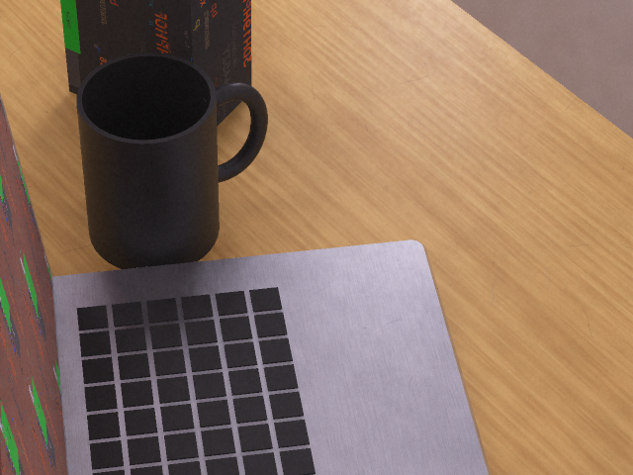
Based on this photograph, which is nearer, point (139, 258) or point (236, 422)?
point (236, 422)

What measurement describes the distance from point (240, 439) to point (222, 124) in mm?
259

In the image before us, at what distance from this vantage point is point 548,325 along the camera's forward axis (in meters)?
1.010

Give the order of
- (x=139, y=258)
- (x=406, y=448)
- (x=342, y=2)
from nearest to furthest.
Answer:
1. (x=406, y=448)
2. (x=139, y=258)
3. (x=342, y=2)

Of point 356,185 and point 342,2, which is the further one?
point 342,2

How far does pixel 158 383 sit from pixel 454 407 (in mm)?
156

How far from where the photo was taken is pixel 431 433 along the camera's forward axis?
939mm

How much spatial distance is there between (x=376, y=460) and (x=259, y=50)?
1.139 ft

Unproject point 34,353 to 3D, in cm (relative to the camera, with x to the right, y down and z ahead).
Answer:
(-13.3, 5.5, 85.6)

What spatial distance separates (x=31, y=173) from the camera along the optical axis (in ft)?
3.572

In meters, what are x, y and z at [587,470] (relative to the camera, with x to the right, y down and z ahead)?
(0.139, 0.120, 0.939)

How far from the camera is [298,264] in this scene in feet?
3.356

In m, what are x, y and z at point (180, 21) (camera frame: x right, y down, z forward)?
(-0.078, -0.124, 1.043)

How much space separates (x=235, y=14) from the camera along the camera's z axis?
1.083 m

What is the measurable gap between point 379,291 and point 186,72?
0.531 ft

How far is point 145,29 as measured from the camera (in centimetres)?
106.4

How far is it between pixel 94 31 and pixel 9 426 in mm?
413

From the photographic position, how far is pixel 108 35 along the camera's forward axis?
1086 millimetres

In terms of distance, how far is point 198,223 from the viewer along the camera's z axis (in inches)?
40.14

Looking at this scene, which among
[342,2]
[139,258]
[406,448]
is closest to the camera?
[406,448]

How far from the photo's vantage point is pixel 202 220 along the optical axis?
3.351 feet

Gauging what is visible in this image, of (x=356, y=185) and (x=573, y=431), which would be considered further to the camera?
(x=356, y=185)

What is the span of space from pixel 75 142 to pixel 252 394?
0.237 meters
